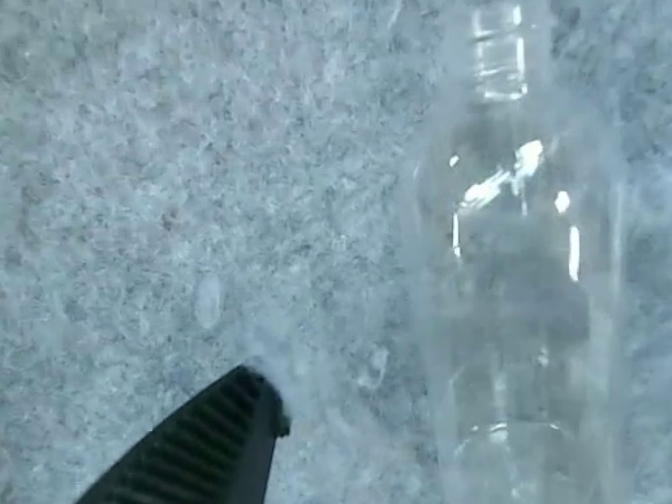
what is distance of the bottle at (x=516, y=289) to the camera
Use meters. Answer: 0.145 meters
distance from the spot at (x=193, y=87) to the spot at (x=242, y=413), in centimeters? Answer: 7.0 centimeters
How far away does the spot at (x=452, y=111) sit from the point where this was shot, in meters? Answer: 0.129 meters
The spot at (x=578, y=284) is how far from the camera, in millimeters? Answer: 144 millimeters
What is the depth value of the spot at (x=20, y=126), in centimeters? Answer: 13.2 centimeters
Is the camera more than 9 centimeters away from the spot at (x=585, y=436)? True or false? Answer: true
